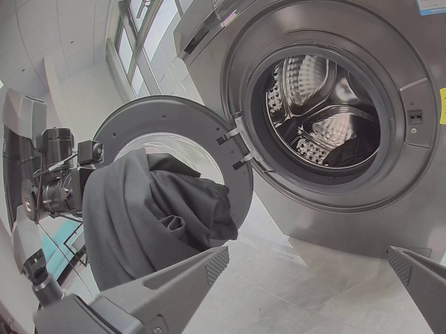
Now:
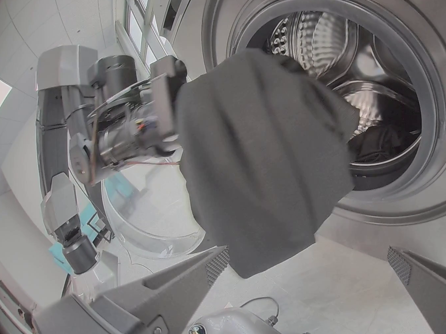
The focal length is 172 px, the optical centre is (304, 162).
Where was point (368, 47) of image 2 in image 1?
[343, 79]
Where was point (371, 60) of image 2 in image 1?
[345, 89]
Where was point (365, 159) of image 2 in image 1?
[345, 164]
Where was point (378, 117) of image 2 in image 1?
[353, 132]
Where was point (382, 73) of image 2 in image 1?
[354, 98]
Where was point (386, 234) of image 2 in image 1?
[368, 224]
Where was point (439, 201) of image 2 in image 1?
[403, 182]
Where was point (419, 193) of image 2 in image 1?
[387, 178]
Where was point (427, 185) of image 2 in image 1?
[391, 169]
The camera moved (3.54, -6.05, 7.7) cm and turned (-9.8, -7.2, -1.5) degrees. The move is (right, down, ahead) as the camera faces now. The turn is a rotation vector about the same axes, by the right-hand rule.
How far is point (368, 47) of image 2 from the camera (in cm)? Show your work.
Match in image 1: (343, 79)
Lens distortion: too large to triangulate
Depth by eye ≈ 34.2 cm
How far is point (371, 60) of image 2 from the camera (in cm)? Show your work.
Match in image 1: (345, 89)
Lens distortion: too large to triangulate
Depth by eye ≈ 36.3 cm
